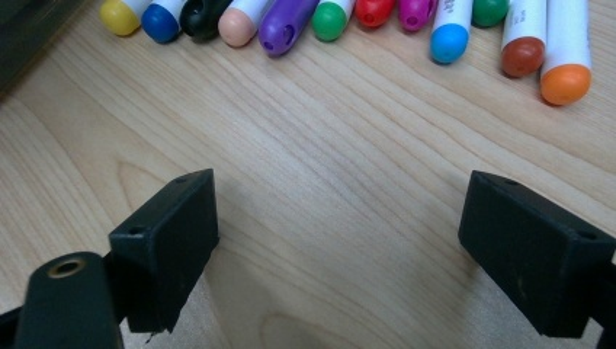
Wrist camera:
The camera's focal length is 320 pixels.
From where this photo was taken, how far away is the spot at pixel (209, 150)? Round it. In camera coordinates, the spot at pixel (209, 150) has a depth of 12 cm.
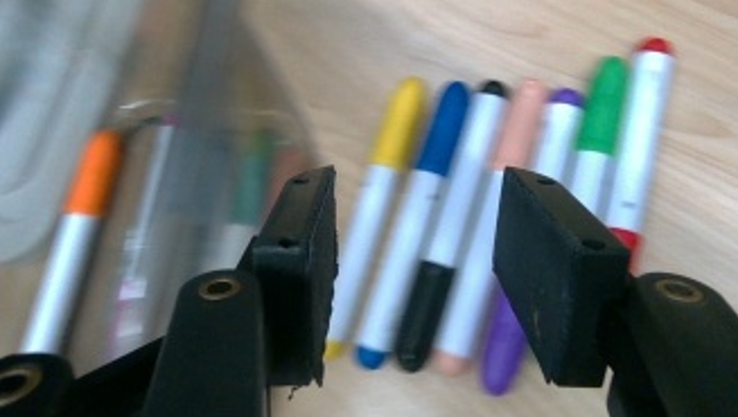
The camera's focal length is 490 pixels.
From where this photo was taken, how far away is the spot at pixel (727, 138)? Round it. In camera coordinates, the spot at pixel (727, 138) has a depth of 21 cm.
